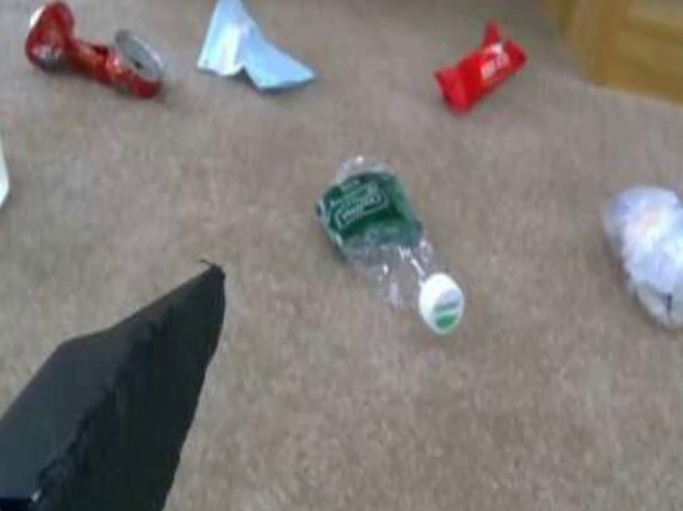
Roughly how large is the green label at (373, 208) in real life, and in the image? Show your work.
Real size: about 8.0 cm
Edge pixels: (318, 210), (413, 208)
Size in the image = sqrt((413 - 318)^2 + (210 - 208)^2) = 95 px
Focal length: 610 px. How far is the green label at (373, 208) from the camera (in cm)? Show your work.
Distance = focal length * real size / size in the image = 610 * 8.0 / 95 = 51.4 cm
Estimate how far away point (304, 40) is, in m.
0.789
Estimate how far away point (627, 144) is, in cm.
80.3
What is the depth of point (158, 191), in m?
0.515
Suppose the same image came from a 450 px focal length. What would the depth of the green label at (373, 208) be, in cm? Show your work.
Distance = focal length * real size / size in the image = 450 * 8.0 / 95 = 37.9 cm
